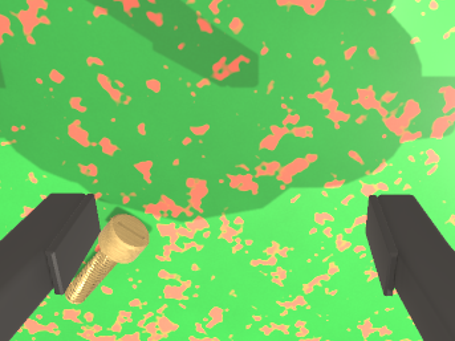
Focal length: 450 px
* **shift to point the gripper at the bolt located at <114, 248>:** 1.7 in to the left and 1.3 in down.
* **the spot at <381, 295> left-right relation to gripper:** Right.
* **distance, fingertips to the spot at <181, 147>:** 1.9 in.
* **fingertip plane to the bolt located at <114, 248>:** 1.1 in.
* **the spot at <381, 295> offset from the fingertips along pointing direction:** 1.8 in.
